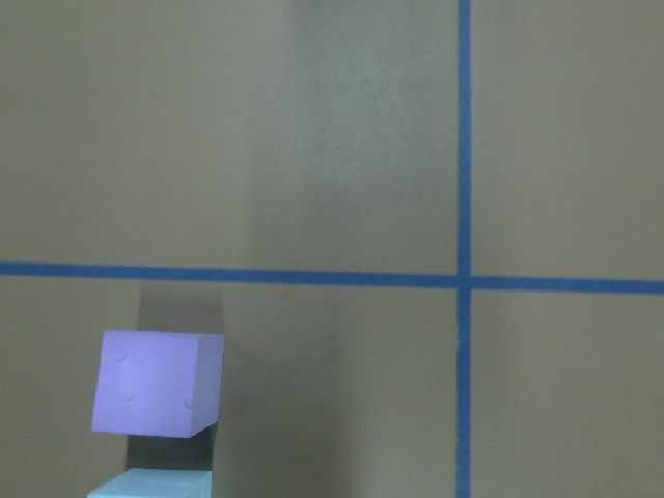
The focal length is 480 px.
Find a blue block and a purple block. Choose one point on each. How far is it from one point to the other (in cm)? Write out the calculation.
Blue block: pixel (139, 482), depth ≈ 31.1 cm
Purple block: pixel (160, 378), depth ≈ 29.4 cm
Offset in the image plane ≈ 7.6 cm
Depth offset = 31.1 - 29.4 = 1.7 cm
Straight-line distance = √(offset in the image plane² + depth offset²) = √(7.6² + 1.7²) = 7.8 cm
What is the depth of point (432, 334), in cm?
35.0
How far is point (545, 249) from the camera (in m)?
0.356
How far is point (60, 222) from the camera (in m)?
0.377
